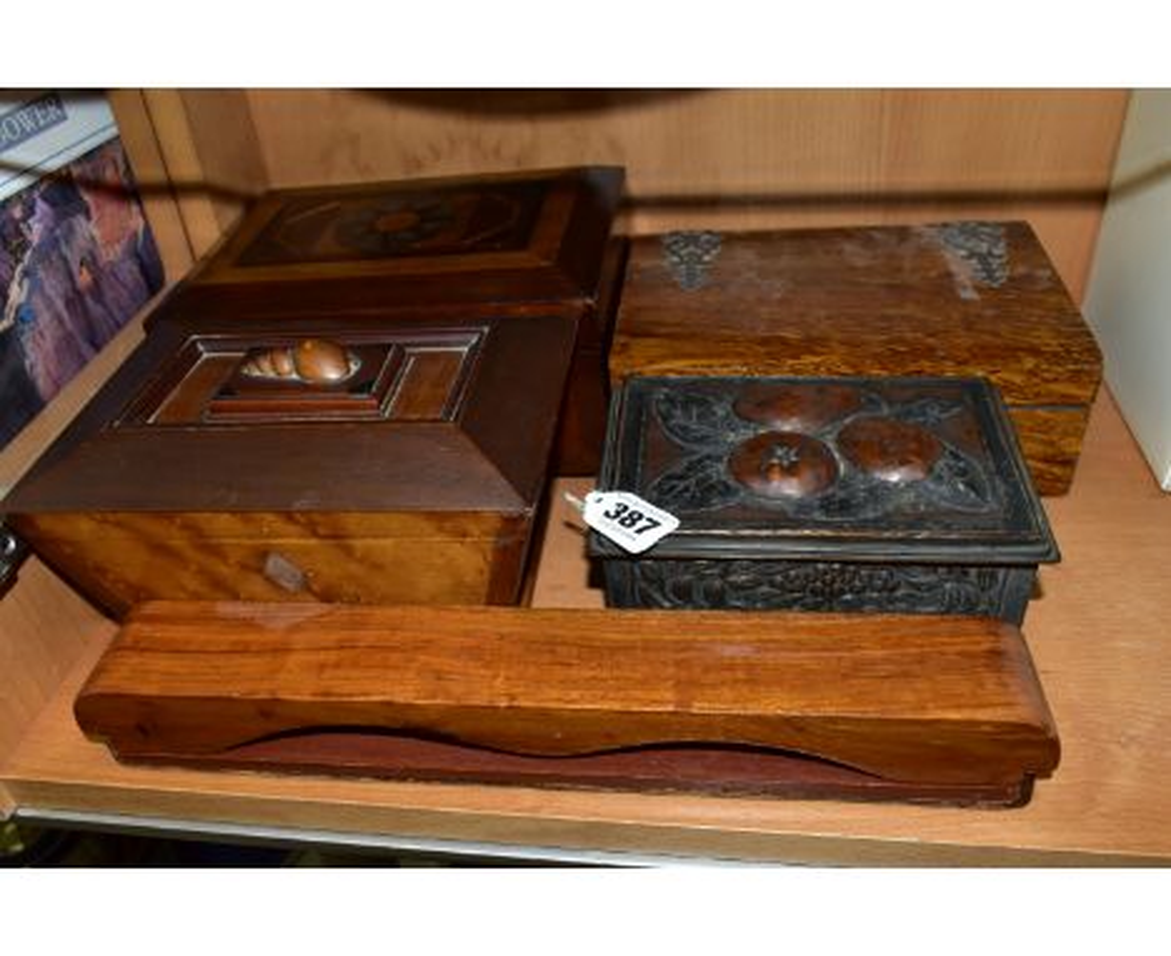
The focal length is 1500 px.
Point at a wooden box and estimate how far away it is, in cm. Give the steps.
Location: (871, 319)
Edge pixels: (626, 284), (1097, 349)
Apparent span = sqrt((1097 - 626)**2 + (349 - 284)**2) = 475 px
Physical span ~ 24.9 cm
Distance from the camera = focal length * physical span / apparent span = 1500 * 24.9 / 475 = 78.6 cm
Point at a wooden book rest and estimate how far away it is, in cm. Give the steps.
Location: (579, 701)
Edge pixels: (91, 679), (1052, 724)
Apparent span = sqrt((1052 - 91)**2 + (724 - 679)**2) = 962 px
Physical span ~ 41.7 cm
Distance from the camera = focal length * physical span / apparent span = 1500 * 41.7 / 962 = 65.0 cm
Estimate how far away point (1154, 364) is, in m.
0.82
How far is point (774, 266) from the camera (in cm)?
84.2
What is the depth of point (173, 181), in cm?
92.1
